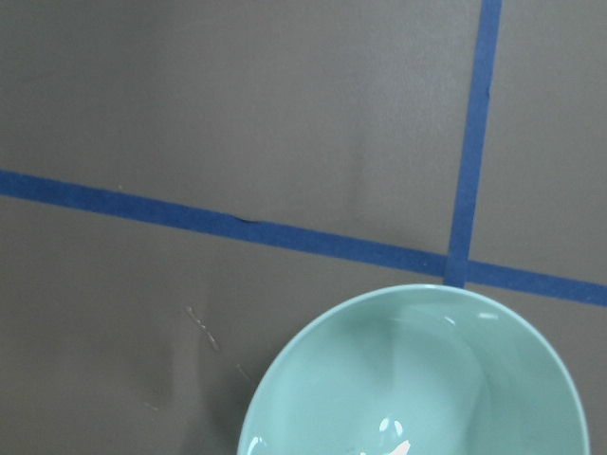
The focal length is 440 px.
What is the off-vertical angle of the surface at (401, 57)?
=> Around 90°.
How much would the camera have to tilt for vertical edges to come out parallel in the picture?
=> Around 84°.
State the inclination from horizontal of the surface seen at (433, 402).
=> Around 3°.
